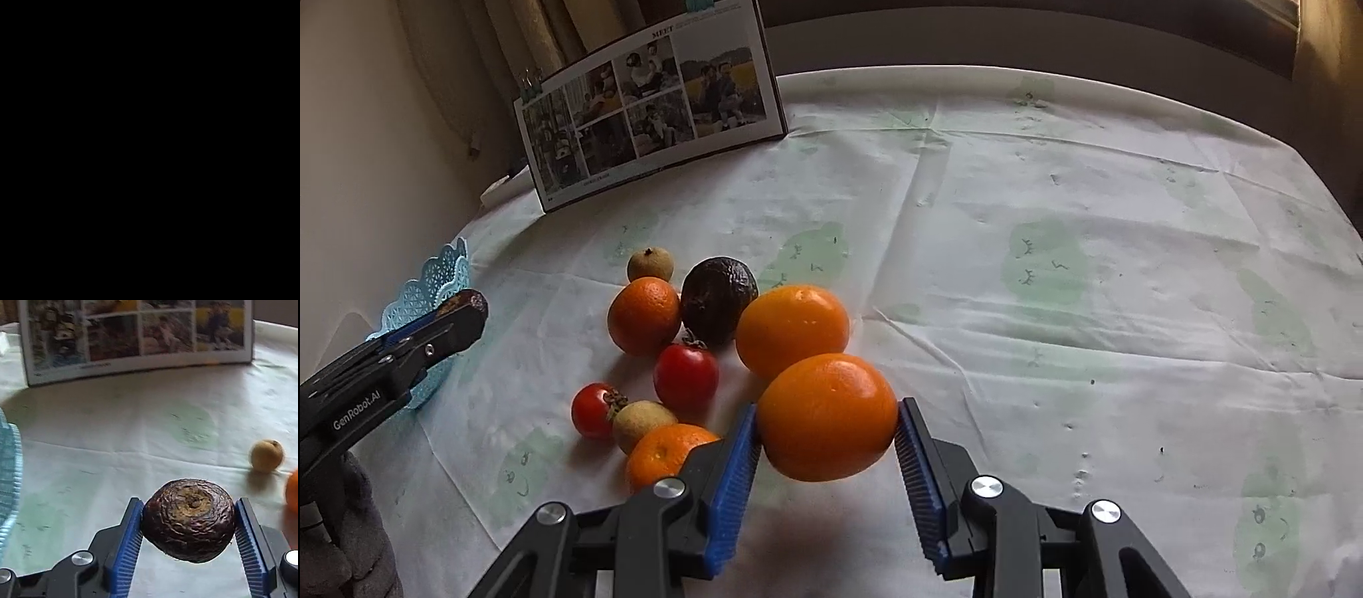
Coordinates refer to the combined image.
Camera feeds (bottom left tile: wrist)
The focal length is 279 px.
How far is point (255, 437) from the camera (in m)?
0.25
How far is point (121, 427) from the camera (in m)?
0.25
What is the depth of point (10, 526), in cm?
11.1
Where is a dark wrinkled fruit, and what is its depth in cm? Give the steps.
Location: (189, 520)
Edge pixels: (144, 507), (234, 530)
Span in pixels = sqrt((234 - 144)^2 + (530 - 507)^2) = 93 px
True span: about 3.8 cm
Distance from the camera = focal length * true span / span in pixels = 279 * 3.8 / 93 = 11.4 cm
